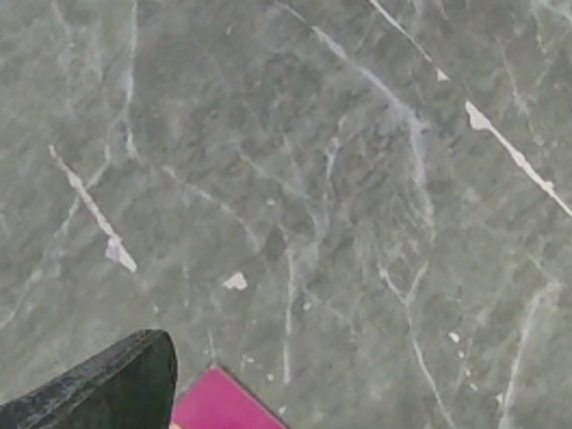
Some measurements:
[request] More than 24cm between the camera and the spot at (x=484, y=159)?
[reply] Yep
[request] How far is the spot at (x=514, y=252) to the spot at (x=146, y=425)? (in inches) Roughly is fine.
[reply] 15in
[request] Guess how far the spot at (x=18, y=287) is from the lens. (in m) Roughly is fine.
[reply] 0.55m
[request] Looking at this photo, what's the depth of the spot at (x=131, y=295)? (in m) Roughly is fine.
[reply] 0.53m
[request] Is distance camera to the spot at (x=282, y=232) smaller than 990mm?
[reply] Yep
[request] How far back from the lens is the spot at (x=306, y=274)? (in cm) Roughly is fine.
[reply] 51cm
